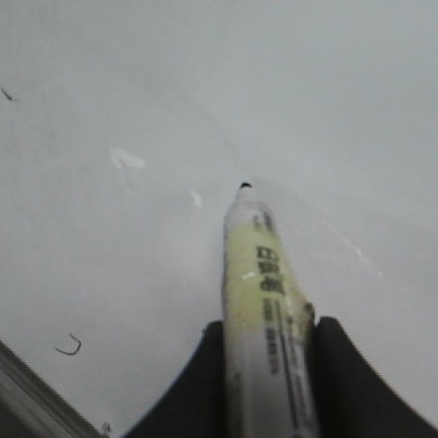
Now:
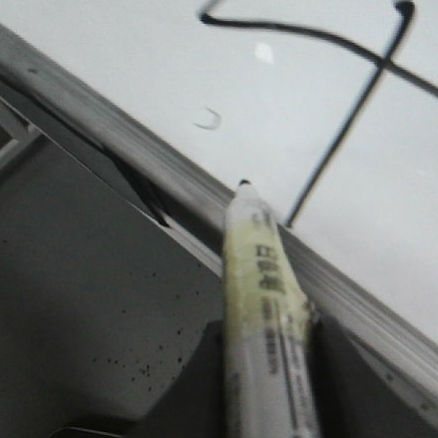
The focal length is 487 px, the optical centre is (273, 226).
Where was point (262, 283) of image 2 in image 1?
moved
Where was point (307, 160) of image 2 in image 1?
hidden
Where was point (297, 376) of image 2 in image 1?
moved
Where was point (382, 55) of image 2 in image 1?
hidden
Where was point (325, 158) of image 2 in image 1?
hidden
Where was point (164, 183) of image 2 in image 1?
[12, 408]
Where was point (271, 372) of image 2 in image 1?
moved
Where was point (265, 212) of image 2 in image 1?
moved
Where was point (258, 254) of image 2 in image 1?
moved
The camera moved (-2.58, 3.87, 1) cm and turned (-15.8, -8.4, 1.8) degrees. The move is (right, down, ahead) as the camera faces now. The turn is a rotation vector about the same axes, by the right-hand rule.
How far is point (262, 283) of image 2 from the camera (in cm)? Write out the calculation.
Match in image 1: it moved, so can't triangulate
Depth by eye ~ 10.6 cm
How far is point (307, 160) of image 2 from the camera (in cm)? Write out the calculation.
Match in image 1: hidden, so can't triangulate
Depth by eye ~ 19.5 cm
